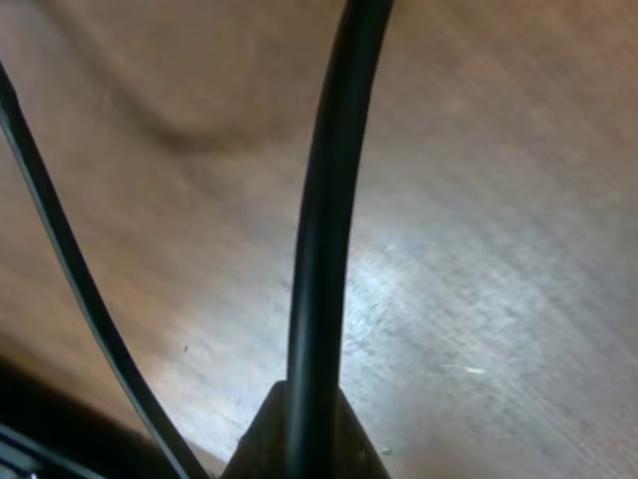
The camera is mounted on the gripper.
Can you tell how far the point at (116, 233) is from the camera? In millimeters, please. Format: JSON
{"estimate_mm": 168}

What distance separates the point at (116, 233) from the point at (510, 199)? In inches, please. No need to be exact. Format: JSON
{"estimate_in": 5}

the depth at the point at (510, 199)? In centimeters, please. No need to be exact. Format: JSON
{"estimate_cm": 14}

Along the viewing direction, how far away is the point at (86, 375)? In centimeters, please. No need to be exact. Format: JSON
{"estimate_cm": 21}

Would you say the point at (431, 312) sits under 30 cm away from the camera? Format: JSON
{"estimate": true}

